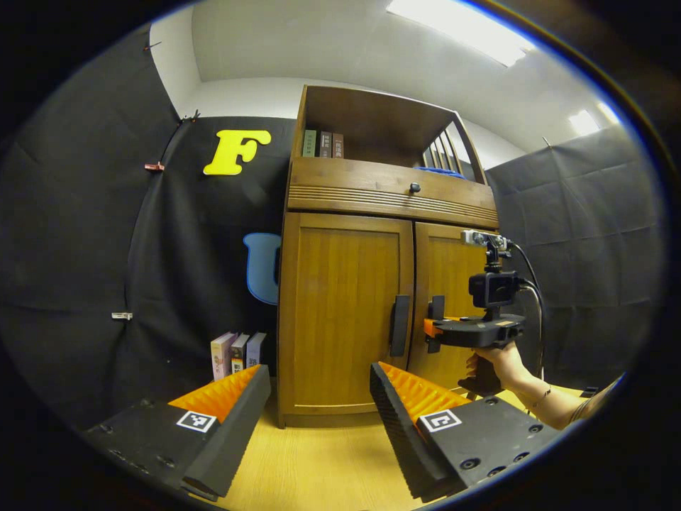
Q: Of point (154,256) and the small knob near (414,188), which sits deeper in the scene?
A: The farther one is point (154,256).
